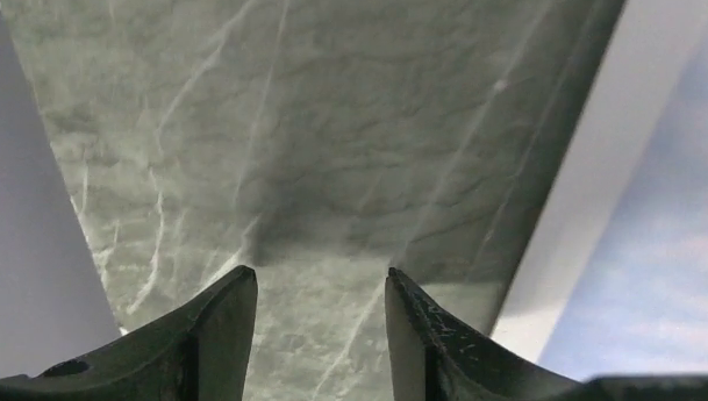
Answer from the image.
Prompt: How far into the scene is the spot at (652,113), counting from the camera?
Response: 115 mm

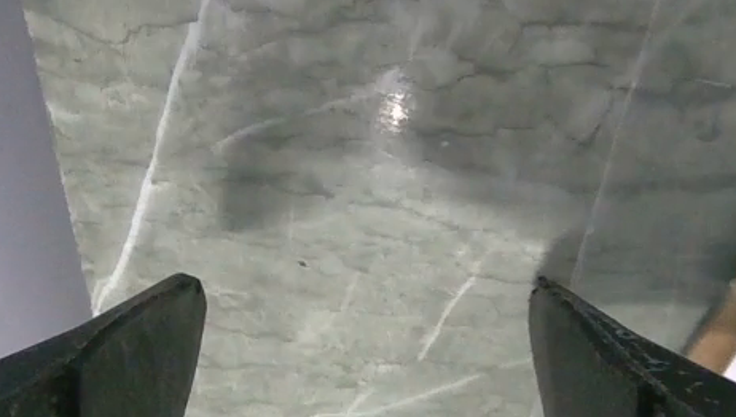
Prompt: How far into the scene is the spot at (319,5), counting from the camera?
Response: 127 mm

